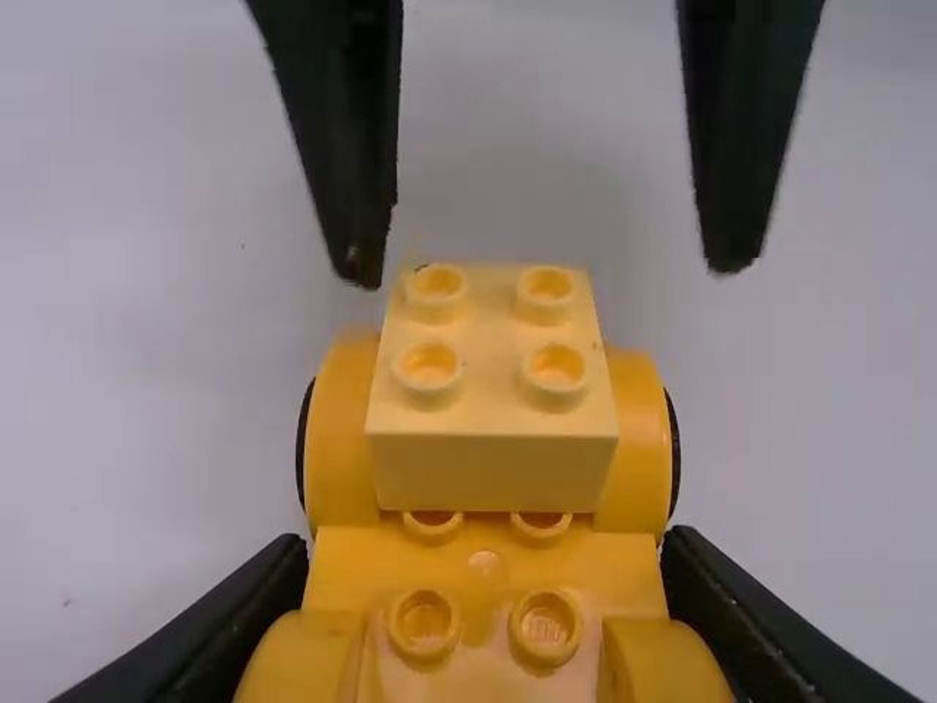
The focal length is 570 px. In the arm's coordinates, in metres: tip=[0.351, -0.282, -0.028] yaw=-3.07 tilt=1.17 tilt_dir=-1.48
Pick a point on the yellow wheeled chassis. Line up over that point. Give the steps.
Yellow wheeled chassis: pixel (483, 567)
Going straight down, the gripper lands at: (483, 564)
Offset right in the picture ≈ 0.001 m
Offset up in the picture ≈ -0.006 m
Picture right, in the arm's axes = (cos(yaw), sin(yaw)) = (cos(-3.07), sin(-3.07)) = (-0.997, -0.072)
Picture up, in the arm's axes = (-sin(yaw), cos(yaw)) = (0.072, -0.997)
Move = offset right × picture right + offset up × picture up = 0.001 × (-0.997, -0.072) + (-0.006) × (0.072, -0.997) = (-0.001, 0.006) m
Target = tip + move = (0.351, -0.282) + (-0.001, 0.006) = (0.350, -0.276) m
Length of the move = √((-0.001)² + 0.006²) = 0.006 m
Lined up before the move (within 0.02 m)? 0.006 < 0.02, so yes
